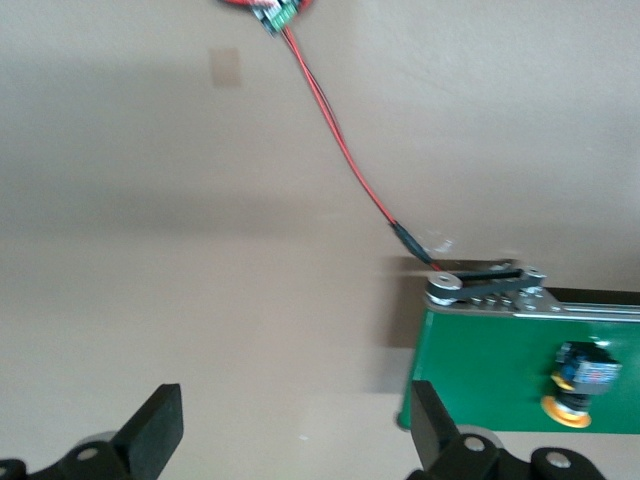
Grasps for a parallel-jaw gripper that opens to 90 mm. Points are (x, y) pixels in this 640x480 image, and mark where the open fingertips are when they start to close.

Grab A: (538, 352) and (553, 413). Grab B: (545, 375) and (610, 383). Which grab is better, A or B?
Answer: B

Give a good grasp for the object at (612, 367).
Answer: [[584, 339], [597, 401]]

